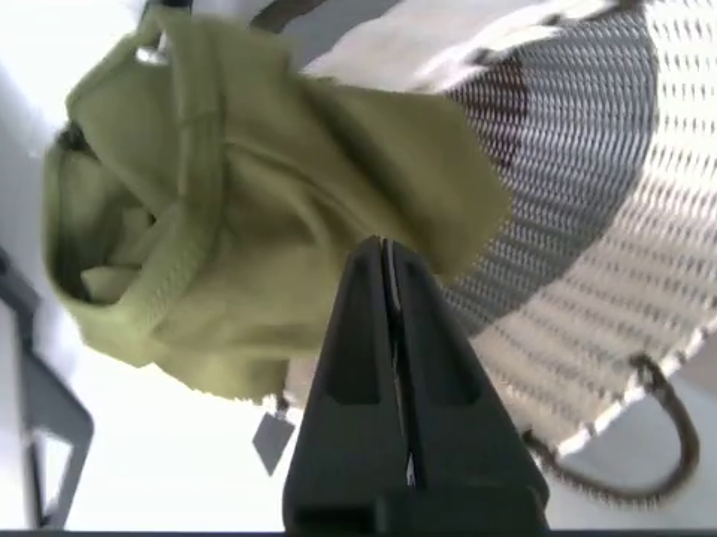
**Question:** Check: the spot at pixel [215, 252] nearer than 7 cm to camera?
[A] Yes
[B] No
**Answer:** B

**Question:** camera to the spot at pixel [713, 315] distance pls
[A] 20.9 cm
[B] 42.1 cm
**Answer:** B

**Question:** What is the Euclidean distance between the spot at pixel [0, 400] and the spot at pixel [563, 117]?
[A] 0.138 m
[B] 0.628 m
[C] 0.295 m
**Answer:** B

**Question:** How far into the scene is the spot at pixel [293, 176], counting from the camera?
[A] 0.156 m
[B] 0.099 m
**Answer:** A

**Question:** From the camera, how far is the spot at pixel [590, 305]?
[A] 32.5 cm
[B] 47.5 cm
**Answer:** B

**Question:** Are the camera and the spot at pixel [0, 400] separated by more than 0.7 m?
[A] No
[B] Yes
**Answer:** A

